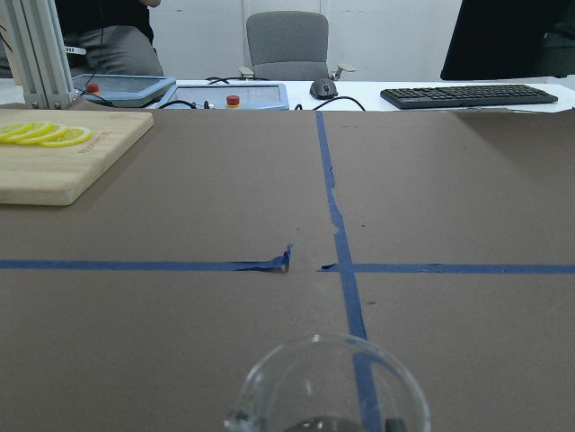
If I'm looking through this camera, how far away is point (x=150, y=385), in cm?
21.3 cm

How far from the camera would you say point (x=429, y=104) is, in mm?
1041 mm

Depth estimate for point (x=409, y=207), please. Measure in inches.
15.0 in

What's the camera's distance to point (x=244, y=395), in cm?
20.9 cm

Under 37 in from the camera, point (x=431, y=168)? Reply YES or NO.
YES

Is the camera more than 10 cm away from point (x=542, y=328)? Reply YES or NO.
YES

